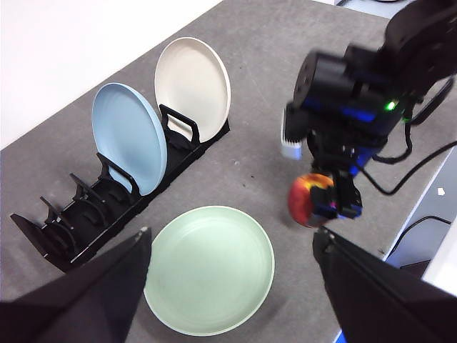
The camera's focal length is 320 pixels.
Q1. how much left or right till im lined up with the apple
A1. Right: 3.7 inches

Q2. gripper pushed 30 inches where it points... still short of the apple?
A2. No

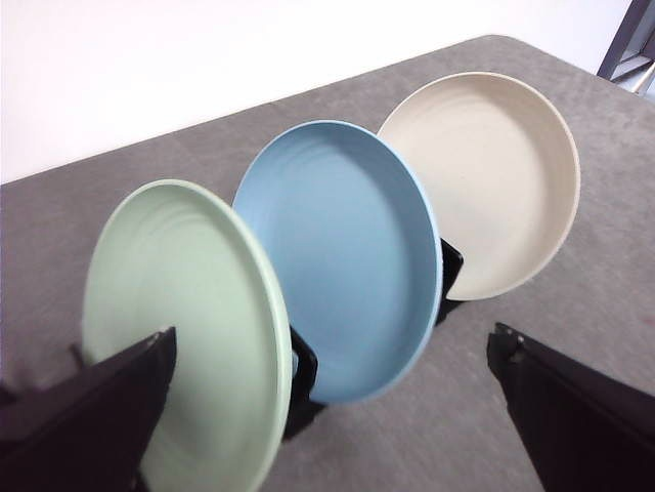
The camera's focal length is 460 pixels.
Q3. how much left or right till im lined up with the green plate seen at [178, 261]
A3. Left: 3.8 inches

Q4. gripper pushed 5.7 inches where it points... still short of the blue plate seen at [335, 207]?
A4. Yes

